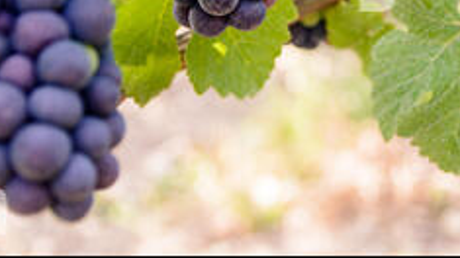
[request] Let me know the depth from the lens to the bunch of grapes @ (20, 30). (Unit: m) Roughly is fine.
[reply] ~0.32 m
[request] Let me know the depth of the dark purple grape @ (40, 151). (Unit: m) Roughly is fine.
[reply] ~0.31 m
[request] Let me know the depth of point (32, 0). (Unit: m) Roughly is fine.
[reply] ~0.32 m
